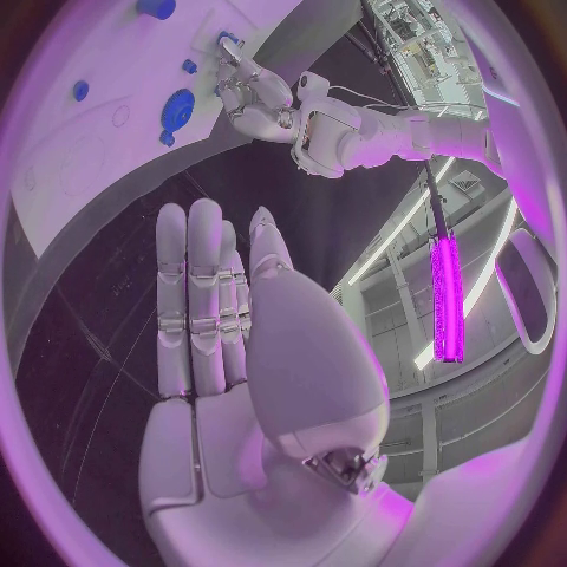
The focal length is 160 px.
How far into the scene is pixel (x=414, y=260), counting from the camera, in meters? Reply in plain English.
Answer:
The estimated depth of pixel (x=414, y=260) from the camera is 2.322 m.
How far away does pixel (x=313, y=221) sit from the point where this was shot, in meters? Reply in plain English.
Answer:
The camera sees pixel (x=313, y=221) at a depth of 1.144 m.
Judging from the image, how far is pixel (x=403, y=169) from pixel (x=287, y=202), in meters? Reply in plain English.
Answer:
Pixel (x=403, y=169) and pixel (x=287, y=202) are 1.028 m apart.
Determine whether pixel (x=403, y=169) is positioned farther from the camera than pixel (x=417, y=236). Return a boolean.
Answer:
False
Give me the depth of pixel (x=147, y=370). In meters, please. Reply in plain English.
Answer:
The distance between the lens and pixel (x=147, y=370) is 0.527 m.
